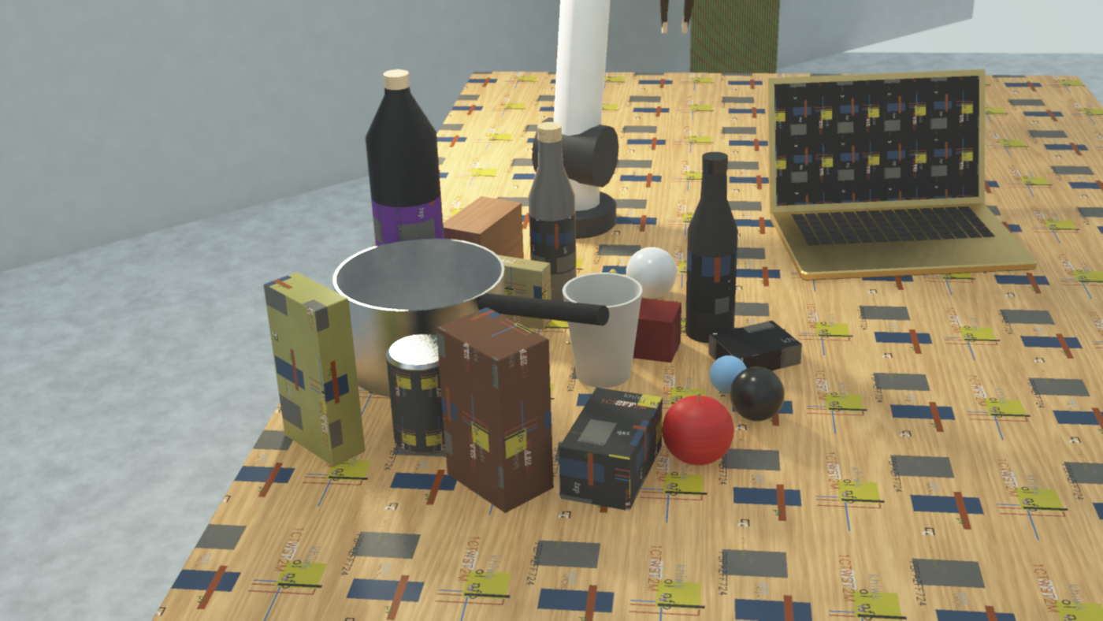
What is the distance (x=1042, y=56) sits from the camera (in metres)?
5.685

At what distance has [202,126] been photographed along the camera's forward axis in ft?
13.682

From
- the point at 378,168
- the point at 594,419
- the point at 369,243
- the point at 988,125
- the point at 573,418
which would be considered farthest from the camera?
the point at 369,243

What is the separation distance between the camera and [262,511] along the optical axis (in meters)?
1.299

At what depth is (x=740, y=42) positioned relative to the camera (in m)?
4.464

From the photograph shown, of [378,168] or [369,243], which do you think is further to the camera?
[369,243]

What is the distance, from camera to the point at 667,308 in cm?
155.5

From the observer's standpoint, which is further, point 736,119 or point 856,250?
point 736,119

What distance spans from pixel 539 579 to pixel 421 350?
29.4 centimetres

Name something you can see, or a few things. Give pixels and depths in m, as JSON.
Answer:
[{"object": "block", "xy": [658, 330], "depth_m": 1.533}, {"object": "ball", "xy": [726, 372], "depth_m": 1.455}]

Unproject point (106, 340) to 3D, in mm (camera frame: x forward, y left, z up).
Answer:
(3531, 1208, -82)

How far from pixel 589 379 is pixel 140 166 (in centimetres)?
297.1

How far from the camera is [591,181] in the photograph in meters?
1.847

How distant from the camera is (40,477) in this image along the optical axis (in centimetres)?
294.4

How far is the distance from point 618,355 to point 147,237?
119.10 inches

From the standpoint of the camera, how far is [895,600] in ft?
3.781

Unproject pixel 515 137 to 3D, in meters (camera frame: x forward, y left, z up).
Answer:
(2.284, 0.063, 0.304)

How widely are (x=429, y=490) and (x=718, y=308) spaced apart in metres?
0.446
